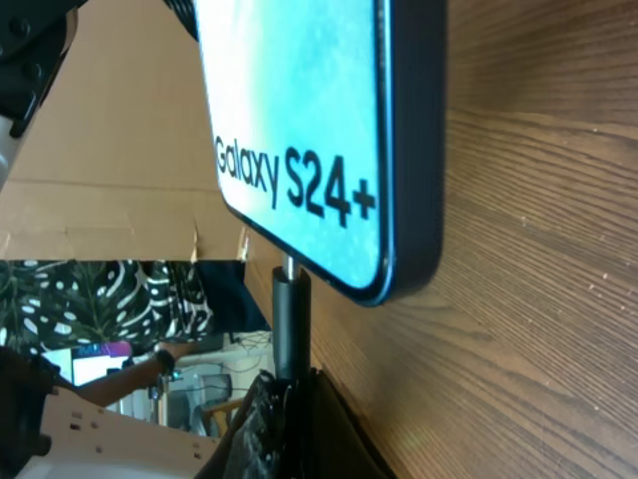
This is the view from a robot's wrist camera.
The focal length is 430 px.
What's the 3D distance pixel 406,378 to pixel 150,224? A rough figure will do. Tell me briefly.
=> As the crow flies, pixel 406,378 to pixel 150,224 is 60 cm.
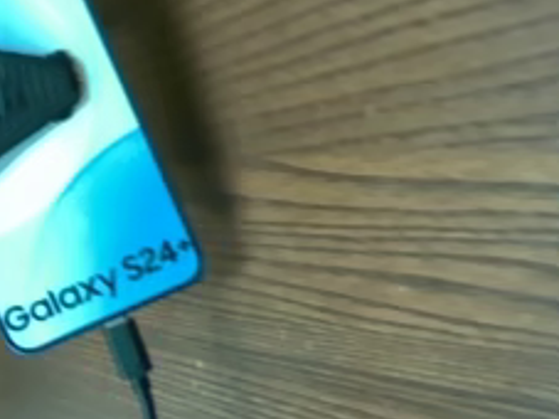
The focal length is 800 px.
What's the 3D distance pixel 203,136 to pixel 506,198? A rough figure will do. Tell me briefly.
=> As the crow flies, pixel 203,136 to pixel 506,198 is 12 cm.
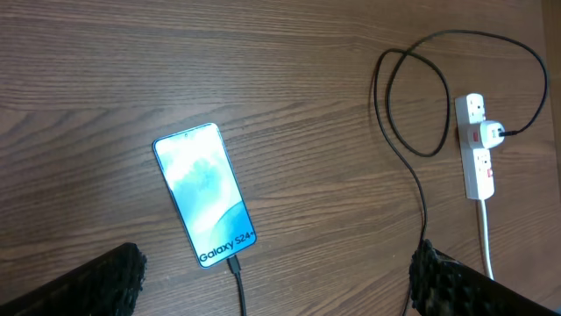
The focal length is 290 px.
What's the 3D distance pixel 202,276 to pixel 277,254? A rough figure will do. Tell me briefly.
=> As the crow flies, pixel 202,276 to pixel 277,254 is 10 cm.
